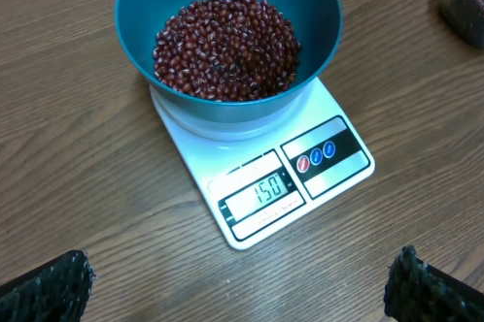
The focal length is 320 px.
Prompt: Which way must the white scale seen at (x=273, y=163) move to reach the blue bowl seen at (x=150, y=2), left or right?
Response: Left.

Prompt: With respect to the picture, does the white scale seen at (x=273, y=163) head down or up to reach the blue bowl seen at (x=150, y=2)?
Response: Up.

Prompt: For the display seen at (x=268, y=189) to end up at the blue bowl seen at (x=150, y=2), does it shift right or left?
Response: Left.

